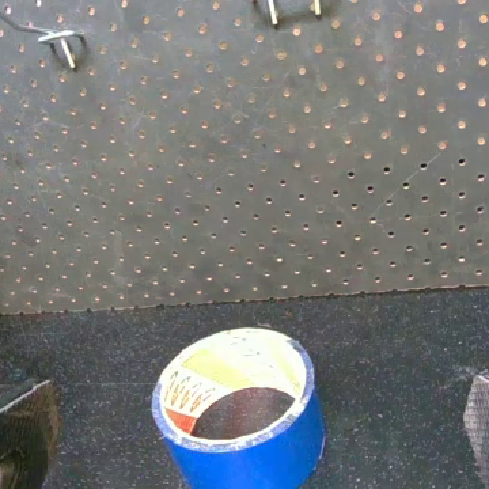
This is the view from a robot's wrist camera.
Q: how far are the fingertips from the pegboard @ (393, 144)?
approx. 25.3 centimeters
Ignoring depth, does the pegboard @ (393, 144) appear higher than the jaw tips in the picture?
yes
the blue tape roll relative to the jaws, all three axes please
right by 0.2 centimeters, down by 11.9 centimeters, forward by 6.8 centimeters
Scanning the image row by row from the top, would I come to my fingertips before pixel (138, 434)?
yes
